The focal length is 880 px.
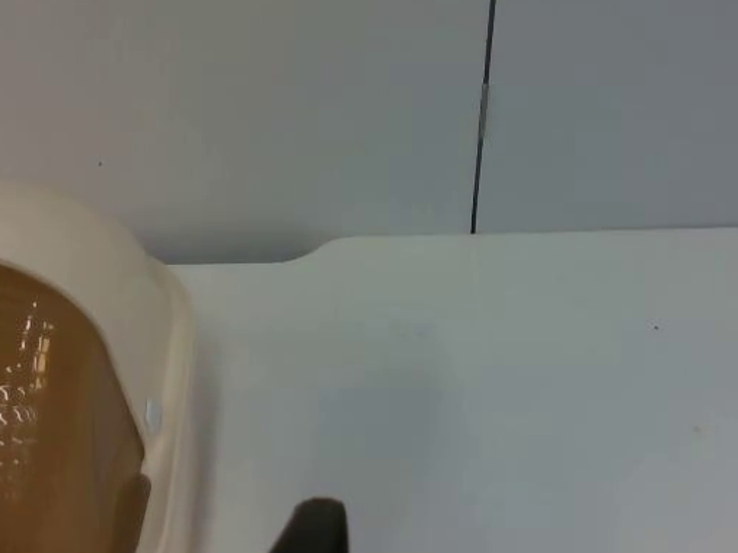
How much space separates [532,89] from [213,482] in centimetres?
35.2

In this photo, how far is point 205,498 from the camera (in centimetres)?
56.6

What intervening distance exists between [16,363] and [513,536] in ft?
1.028

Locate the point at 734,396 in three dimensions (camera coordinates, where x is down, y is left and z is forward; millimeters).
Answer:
(84, -256, 617)

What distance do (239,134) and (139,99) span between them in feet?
0.243

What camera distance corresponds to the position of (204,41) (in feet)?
2.011

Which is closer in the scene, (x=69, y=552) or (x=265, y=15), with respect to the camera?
(x=69, y=552)

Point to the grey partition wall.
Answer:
(213, 77)

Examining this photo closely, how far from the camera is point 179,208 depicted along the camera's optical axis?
72.3cm

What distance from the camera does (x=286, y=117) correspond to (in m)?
0.659

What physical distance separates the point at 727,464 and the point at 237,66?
42.5cm

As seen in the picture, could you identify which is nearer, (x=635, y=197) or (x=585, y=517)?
(x=585, y=517)

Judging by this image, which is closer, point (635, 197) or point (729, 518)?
point (729, 518)

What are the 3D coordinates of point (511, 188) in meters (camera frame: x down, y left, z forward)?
(-0.070, -0.114, 0.712)

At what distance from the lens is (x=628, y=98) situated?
65.0 cm

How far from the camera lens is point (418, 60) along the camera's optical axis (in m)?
0.625

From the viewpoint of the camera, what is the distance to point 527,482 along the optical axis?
0.568 m

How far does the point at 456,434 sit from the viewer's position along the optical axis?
597 millimetres
